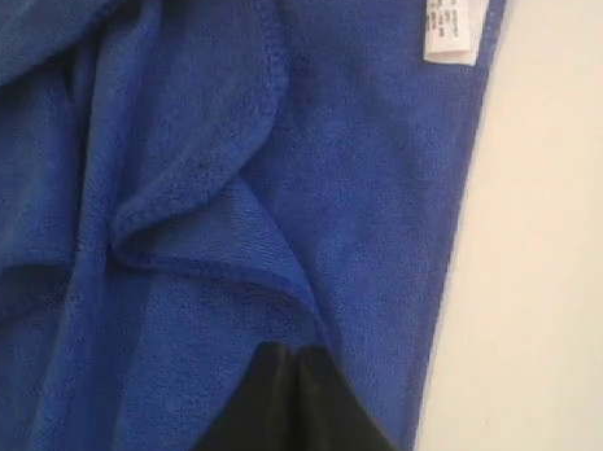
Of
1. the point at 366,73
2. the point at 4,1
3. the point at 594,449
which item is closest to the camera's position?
the point at 594,449

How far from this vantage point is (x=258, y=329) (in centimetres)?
20.9

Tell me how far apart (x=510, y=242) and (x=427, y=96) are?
55 millimetres

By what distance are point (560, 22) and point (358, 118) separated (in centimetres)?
7.1

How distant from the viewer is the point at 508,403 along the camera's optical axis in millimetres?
195

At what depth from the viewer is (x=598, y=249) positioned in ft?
0.639

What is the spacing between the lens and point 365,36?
0.220 metres

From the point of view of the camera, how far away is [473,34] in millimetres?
215

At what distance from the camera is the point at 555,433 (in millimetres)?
190

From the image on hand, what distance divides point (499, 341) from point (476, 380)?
0.046 feet

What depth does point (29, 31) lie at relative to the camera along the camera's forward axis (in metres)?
0.252

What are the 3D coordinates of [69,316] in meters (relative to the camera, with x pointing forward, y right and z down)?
(0.228, -0.083, 0.033)

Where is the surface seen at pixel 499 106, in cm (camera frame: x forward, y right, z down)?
(21.1, 6.5, -3.9)

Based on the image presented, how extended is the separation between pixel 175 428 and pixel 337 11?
0.499ft

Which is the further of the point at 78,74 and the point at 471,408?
the point at 78,74

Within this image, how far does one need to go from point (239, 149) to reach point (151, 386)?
0.283 feet

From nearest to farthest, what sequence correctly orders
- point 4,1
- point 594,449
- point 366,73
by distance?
point 594,449 < point 366,73 < point 4,1

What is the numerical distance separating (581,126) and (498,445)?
0.332 feet

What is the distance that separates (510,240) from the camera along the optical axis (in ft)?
0.665

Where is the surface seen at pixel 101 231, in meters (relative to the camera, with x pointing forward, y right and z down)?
(0.232, -0.073, 0.002)

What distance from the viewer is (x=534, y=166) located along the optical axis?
0.670 ft

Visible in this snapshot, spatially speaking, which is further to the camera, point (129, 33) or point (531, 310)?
point (129, 33)

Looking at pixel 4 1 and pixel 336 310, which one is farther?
pixel 4 1
